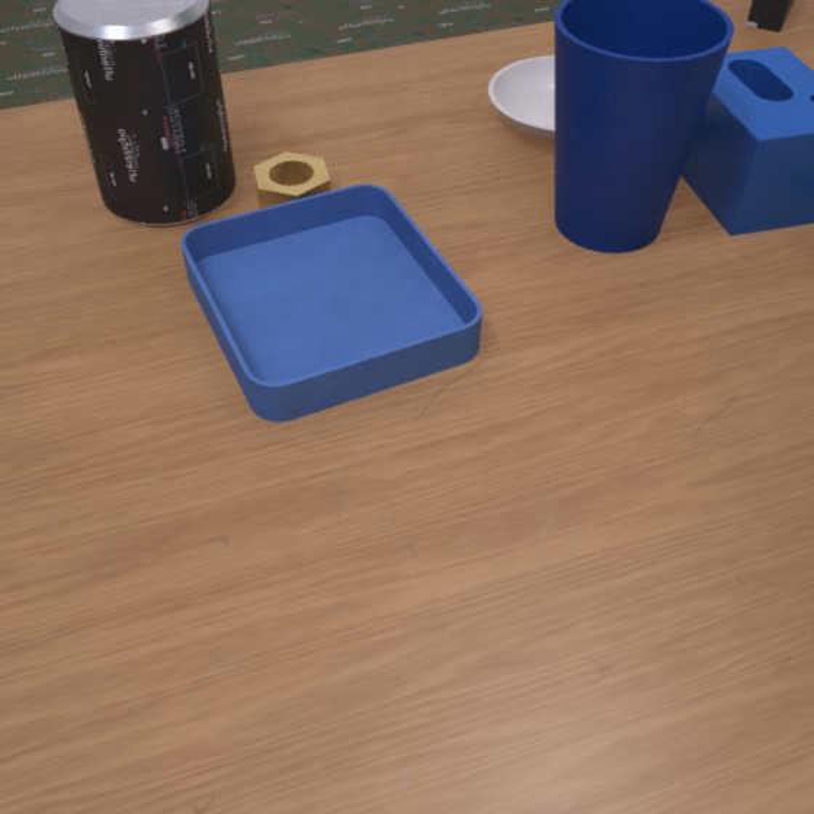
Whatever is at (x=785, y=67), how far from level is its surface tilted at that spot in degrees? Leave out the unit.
0
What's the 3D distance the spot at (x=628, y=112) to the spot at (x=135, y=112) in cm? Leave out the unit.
23.3
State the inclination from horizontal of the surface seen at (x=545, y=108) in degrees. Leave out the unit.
0
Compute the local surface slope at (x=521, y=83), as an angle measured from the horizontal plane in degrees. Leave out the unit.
46
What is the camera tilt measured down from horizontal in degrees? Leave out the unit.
46
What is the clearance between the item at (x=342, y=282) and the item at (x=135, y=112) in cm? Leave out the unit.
3.1
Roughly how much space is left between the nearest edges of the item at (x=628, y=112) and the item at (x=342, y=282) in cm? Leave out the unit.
7.7
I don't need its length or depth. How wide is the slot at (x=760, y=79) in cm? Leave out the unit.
2.1
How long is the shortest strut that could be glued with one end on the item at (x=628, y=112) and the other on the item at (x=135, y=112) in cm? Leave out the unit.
16.5
